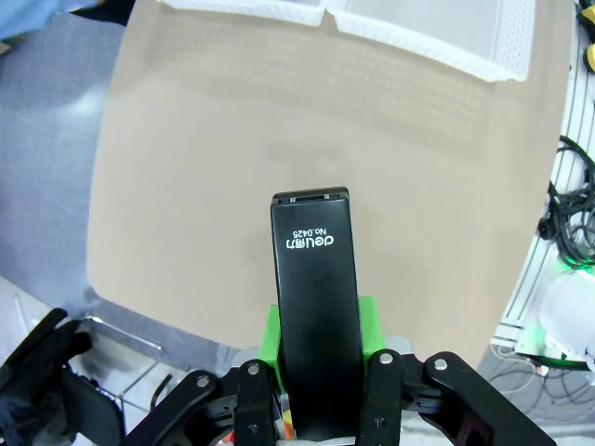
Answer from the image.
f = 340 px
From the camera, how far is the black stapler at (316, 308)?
I'd say 114 mm.

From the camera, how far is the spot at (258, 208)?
I'd say 397 mm.

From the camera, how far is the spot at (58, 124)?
I'd say 1350 mm.

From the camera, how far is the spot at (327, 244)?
I'd say 115 mm.

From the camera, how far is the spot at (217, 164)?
I'd say 391 mm.

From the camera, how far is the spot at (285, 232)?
I'd say 115 mm.

